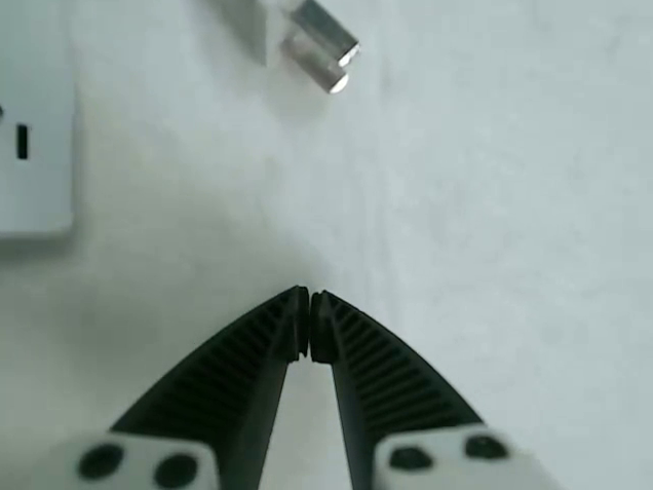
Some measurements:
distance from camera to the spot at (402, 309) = 4.9 inches
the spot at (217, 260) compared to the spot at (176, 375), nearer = the spot at (176, 375)
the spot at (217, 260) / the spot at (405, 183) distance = 2.0 inches
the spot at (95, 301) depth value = 4.7 inches
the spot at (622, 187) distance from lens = 4.6 inches
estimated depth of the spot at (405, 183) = 4.5 inches
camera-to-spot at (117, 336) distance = 4.9 inches
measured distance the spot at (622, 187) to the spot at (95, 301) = 5.4 inches
